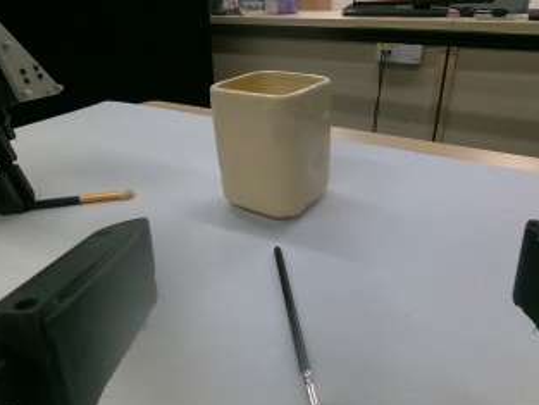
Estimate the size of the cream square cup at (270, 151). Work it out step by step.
True span ~ 13.7 cm
Edge pixels: (270, 71), (270, 216)
Span in the image = 216 - 71 = 145 px
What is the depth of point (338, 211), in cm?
34.3
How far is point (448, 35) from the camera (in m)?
1.026
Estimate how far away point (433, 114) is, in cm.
149.0
